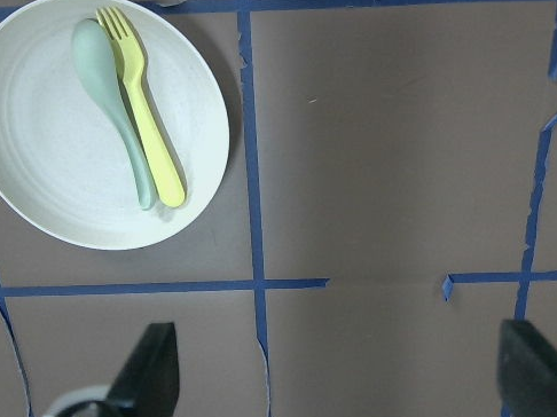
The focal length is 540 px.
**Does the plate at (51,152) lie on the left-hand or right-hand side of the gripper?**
left

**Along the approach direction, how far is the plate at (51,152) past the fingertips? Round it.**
~29 cm

